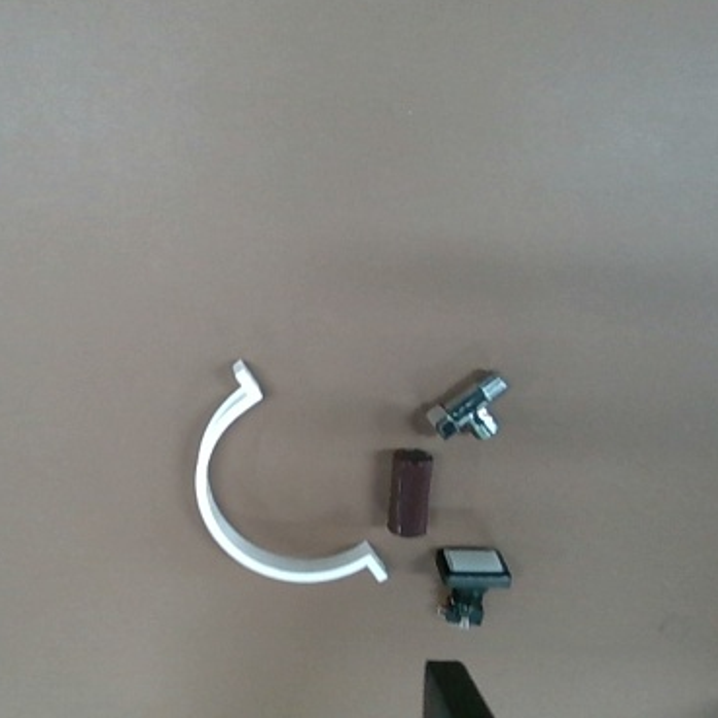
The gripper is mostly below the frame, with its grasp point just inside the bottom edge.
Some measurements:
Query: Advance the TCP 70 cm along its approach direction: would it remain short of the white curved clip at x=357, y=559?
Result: No.
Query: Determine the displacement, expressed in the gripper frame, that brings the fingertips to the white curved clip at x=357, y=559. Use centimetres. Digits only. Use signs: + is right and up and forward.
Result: [+9.2, -8.3, +41.0]
